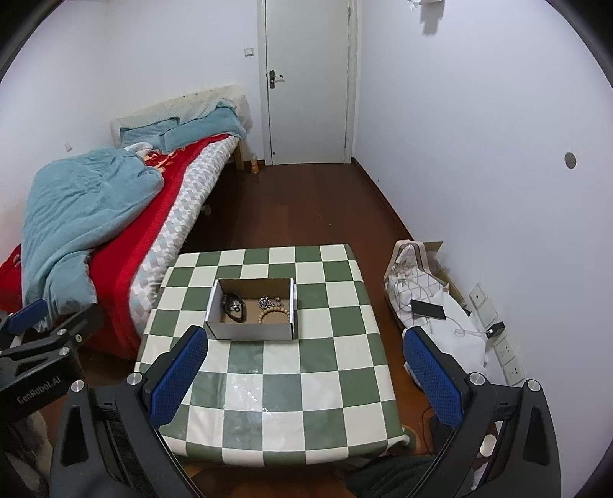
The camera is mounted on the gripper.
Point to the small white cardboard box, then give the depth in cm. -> column 250, row 331, 45cm
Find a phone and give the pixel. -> column 428, row 310
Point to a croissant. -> not visible
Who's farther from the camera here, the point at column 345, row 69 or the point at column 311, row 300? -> the point at column 345, row 69
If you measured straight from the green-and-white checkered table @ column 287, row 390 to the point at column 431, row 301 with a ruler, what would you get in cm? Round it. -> roughly 70cm
